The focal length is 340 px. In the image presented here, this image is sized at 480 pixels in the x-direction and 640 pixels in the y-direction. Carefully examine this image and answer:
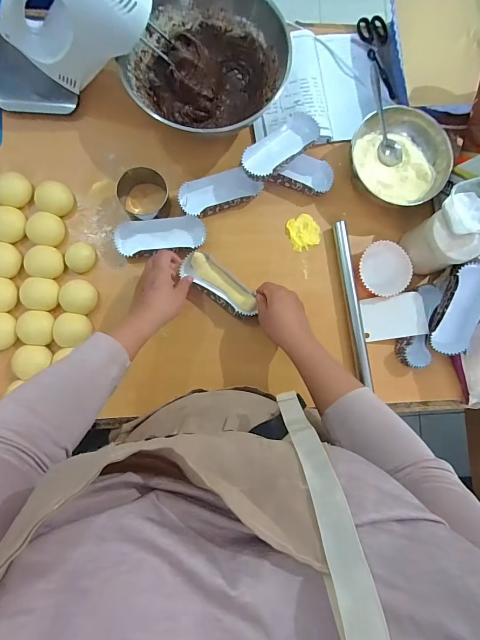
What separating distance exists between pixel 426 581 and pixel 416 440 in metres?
0.213

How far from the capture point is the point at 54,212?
22.22 inches

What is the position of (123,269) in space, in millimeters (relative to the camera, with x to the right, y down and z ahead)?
(-198, -86, 574)

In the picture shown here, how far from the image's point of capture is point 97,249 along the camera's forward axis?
57.3 centimetres

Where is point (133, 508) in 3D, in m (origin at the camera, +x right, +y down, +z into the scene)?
(-0.060, 0.105, 0.189)

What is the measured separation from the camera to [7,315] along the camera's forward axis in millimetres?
529

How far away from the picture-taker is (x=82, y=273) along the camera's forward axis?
56.5 centimetres

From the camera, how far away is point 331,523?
189 millimetres

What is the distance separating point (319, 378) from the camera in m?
0.449

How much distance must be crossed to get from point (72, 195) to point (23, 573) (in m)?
0.558

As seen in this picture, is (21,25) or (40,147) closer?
(21,25)

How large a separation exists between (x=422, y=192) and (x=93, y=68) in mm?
585

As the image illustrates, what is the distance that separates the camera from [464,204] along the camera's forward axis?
1.655 ft

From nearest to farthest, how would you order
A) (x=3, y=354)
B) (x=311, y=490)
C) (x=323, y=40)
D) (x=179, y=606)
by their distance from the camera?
(x=179, y=606) → (x=311, y=490) → (x=3, y=354) → (x=323, y=40)

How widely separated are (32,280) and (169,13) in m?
0.497

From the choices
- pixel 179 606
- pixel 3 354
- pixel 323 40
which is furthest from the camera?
pixel 323 40

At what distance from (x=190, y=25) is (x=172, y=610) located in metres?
0.780

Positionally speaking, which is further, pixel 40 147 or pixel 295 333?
pixel 40 147

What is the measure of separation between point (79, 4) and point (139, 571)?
630mm

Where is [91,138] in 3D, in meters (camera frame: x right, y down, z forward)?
(-0.259, -0.316, 0.589)

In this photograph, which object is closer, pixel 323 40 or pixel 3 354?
pixel 3 354

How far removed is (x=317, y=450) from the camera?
0.240 meters

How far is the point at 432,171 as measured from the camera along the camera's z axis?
23.46 inches
